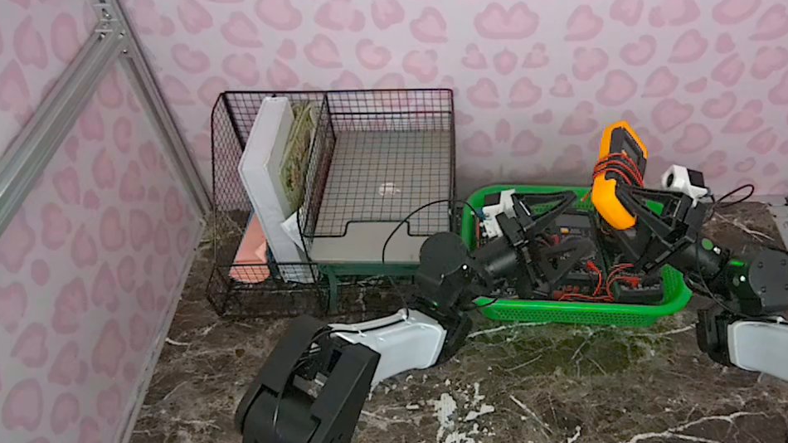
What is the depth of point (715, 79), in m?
1.066
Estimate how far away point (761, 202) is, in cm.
123.8
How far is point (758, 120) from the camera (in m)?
1.128
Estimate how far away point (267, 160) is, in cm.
91.3
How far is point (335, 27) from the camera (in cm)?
99.0
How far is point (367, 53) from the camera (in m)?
1.026
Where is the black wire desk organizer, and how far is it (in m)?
(323, 182), 1.053 m
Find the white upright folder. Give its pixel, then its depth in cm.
(275, 167), 95.7 cm
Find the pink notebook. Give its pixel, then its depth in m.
(249, 266), 1.045 m
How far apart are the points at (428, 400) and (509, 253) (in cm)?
30.9
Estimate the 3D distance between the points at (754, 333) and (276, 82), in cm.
84.1
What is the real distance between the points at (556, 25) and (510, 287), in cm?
42.6
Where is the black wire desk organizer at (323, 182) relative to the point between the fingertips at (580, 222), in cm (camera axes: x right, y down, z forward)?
-39.4, -8.0, 23.2
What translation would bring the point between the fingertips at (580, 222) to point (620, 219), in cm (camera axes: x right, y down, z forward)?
3.8, -0.1, -6.3
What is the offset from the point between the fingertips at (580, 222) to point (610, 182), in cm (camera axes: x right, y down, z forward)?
2.5, -4.5, -7.0
